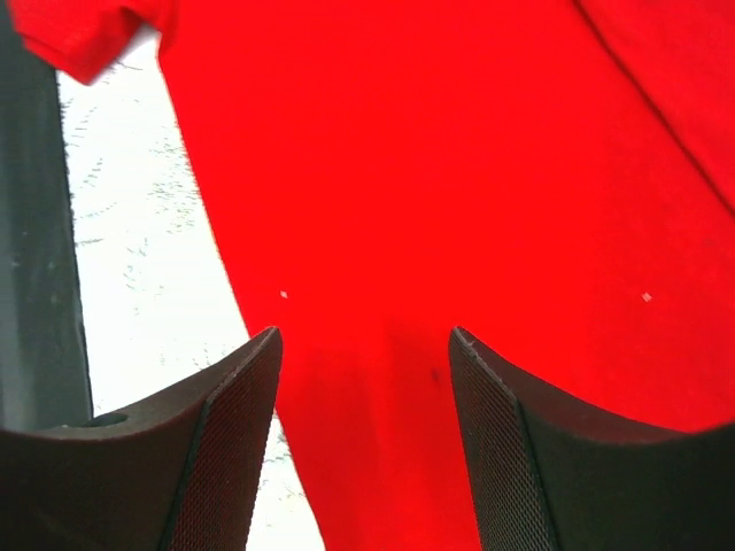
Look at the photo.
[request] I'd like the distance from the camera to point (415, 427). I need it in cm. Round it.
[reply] 24 centimetres
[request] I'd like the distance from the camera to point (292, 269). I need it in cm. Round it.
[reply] 26 centimetres
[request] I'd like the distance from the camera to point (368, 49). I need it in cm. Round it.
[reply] 27 centimetres
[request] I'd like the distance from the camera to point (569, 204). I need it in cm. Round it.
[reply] 24 centimetres
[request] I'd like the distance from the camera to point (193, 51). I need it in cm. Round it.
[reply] 30 centimetres
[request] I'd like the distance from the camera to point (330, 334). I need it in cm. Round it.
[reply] 25 centimetres
